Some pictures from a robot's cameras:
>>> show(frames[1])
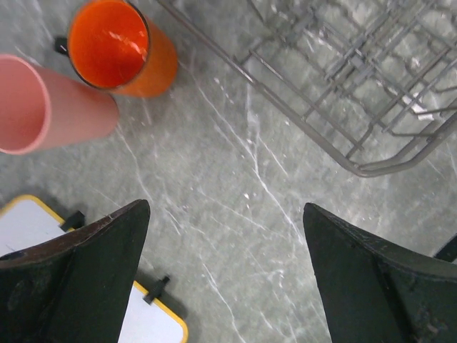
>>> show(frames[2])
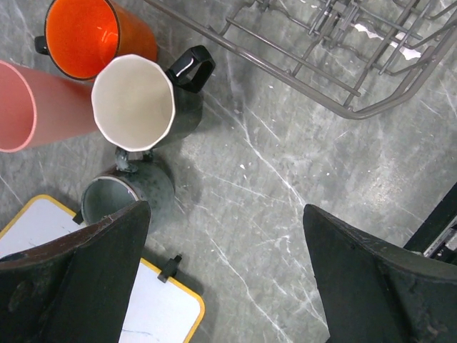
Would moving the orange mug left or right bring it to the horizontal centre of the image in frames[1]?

right

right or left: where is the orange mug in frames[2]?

left

